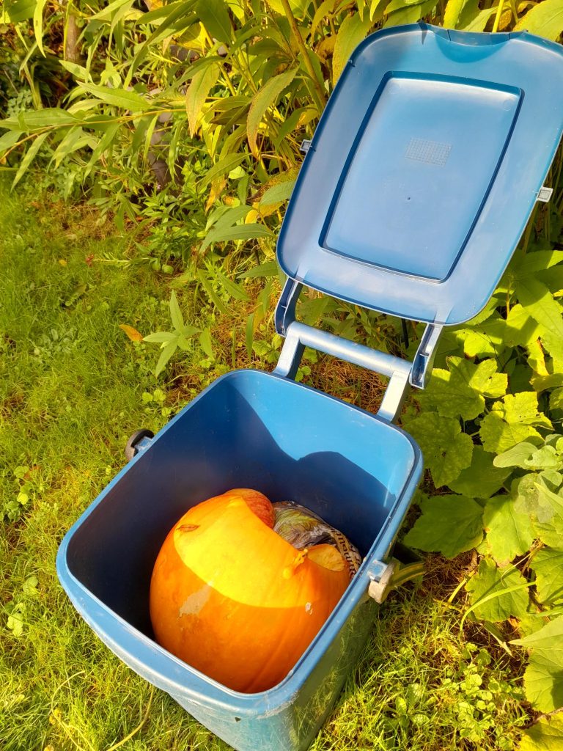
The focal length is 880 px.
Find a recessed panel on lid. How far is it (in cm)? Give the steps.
Position in the image: (419, 174)
Endpoints: (366, 262), (476, 82)
Size in pixels = √((476 − 366)² + (262 − 82)²) = 211 px
Actual size ≈ 22.2 cm
Distance from the camera = focal length × actual size / size in pixels = 880 × 22.2 / 211 = 92.6 cm
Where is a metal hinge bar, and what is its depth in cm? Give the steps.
Position in the image: (352, 352)
Endpoints: (276, 323), (426, 381)
Size in pixels = √((426 − 276)² + (381 − 323)²) = 161 px
Actual size ≈ 17.3 cm
Distance from the camera = focal length × actual size / size in pixels = 880 × 17.3 / 161 = 94.6 cm
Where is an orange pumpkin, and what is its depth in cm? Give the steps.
Position in the image: (240, 592)
Endpoints: (171, 529), (303, 651)
Size in pixels = √((303 − 171)² + (651 − 529)²) = 180 px
Actual size ≈ 18.0 cm
Distance from the camera = focal length × actual size / size in pixels = 880 × 18.0 / 180 = 88.0 cm
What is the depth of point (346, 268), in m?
0.950
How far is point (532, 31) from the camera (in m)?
0.859
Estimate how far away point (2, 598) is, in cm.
118.2
